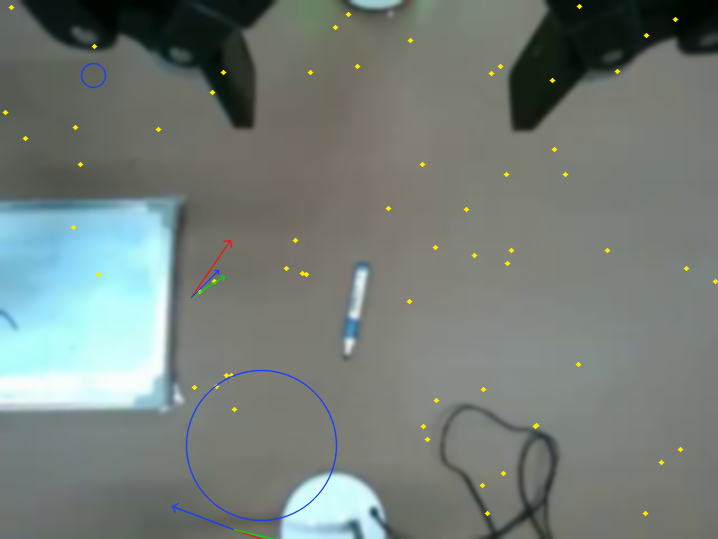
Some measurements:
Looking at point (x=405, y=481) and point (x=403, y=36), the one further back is point (x=403, y=36).
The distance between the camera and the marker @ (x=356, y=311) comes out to 614 mm.
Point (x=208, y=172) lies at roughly 653 mm from the camera.
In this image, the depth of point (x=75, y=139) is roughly 657 mm.
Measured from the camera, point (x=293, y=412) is 603 mm away.
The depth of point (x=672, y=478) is 598 mm.
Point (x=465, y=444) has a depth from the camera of 601 mm.
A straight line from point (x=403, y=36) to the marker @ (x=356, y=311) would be 444 mm long.
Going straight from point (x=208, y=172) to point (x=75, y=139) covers 211 mm.
